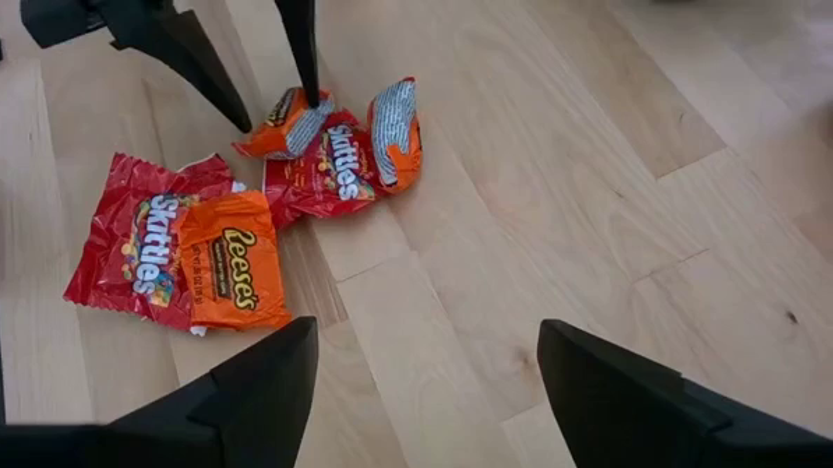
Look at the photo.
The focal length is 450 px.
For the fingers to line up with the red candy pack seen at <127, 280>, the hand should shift 5.8 inches to the left.
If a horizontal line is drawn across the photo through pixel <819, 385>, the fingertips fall above it.
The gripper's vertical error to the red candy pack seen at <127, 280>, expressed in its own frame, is 1.5 inches down.
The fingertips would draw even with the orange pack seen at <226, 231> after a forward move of 4.9 inches.
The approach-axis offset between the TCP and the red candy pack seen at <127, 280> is 4.5 inches.
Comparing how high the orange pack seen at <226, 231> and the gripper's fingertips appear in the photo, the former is higher.
